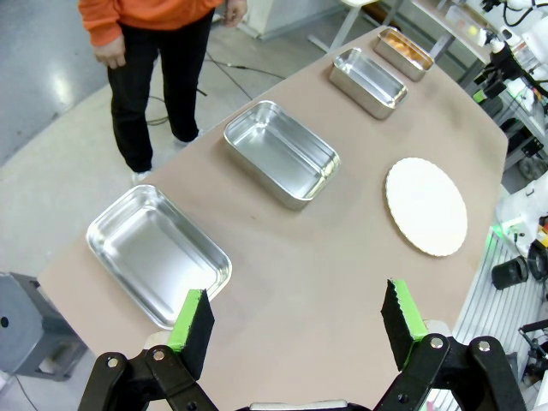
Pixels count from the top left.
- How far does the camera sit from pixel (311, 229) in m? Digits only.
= 0.512
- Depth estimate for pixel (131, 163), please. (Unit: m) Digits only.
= 1.277
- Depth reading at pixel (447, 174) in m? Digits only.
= 0.668
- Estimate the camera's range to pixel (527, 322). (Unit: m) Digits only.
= 0.744
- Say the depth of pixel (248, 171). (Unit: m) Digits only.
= 0.503
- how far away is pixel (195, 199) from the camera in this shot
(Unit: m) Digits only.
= 0.479
